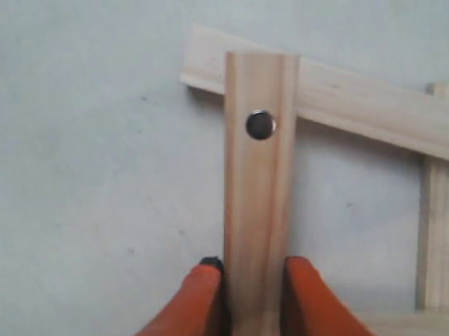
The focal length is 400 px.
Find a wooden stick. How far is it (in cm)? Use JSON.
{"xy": [260, 79], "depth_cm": 8.9}
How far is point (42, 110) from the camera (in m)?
0.13
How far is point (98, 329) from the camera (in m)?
0.15
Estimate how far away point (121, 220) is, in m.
0.14
